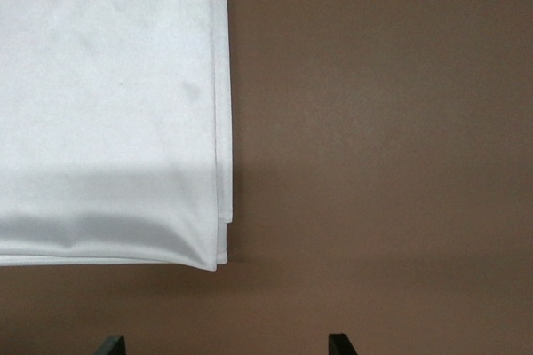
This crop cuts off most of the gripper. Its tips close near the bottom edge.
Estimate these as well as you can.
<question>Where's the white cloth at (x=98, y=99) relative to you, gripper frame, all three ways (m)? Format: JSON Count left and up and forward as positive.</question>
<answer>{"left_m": 0.117, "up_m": 0.141, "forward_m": 0.144}</answer>
